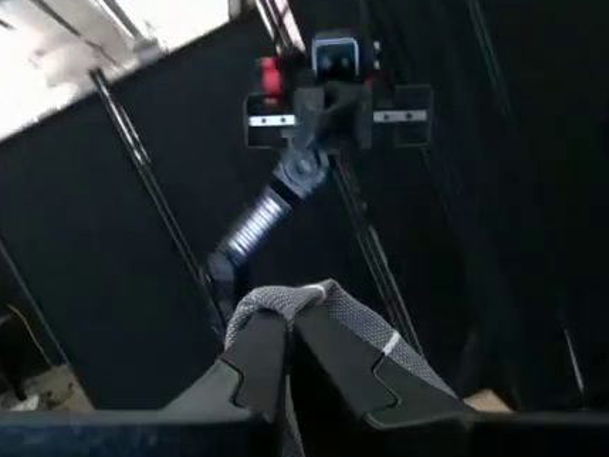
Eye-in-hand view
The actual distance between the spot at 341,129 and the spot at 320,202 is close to 0.94m.
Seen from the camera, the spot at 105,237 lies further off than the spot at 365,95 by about 0.92m.
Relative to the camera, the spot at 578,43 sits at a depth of 1.42m.
